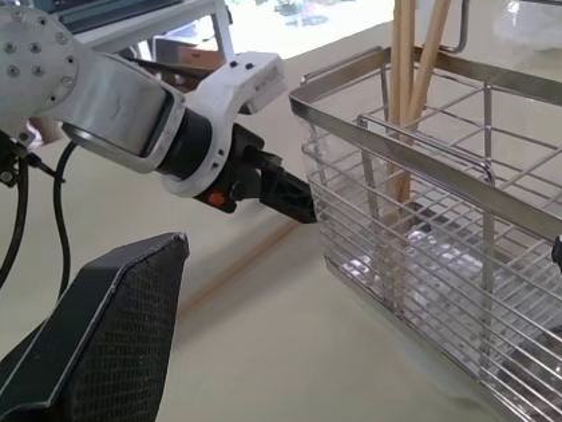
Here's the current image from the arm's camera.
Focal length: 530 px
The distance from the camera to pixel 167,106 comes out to thirty-two centimetres.
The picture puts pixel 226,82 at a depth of thirty-six centimetres.
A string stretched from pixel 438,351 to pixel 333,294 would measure nine centimetres.
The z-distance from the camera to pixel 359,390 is twenty-nine centimetres.
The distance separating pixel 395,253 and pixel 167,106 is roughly sixteen centimetres.
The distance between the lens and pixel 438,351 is twenty-nine centimetres.
